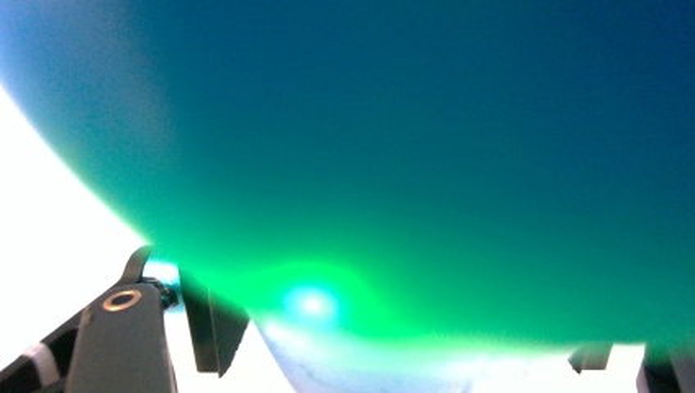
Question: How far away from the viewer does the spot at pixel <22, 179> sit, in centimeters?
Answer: About 23.4 cm

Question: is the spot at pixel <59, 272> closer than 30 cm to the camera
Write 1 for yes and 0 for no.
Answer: 1

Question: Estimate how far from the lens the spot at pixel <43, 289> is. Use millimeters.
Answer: About 183 mm

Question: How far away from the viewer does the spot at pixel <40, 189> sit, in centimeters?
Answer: About 22.8 cm

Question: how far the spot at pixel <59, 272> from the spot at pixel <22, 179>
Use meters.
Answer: About 0.092 m

